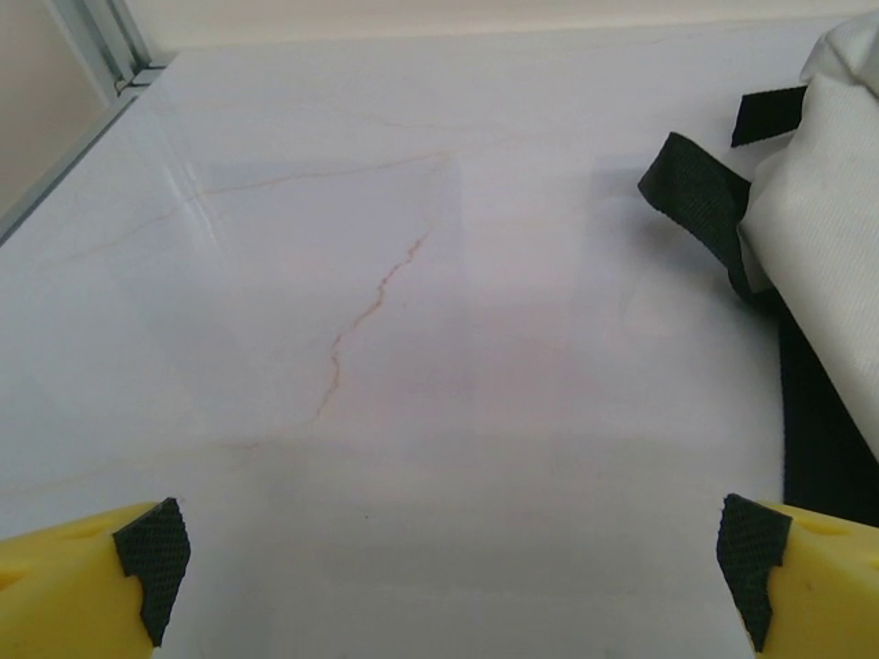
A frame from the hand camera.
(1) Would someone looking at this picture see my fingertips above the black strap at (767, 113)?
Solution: No.
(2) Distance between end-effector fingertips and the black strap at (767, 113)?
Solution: The gap is 27.0 centimetres.
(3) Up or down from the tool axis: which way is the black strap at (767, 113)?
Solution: Shift up.
